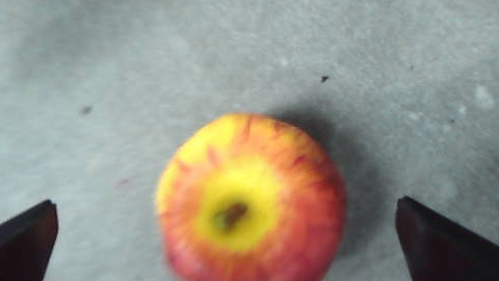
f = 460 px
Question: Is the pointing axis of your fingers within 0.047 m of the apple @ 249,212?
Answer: Yes.

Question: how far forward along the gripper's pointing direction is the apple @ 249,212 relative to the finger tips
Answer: 2.7 cm.

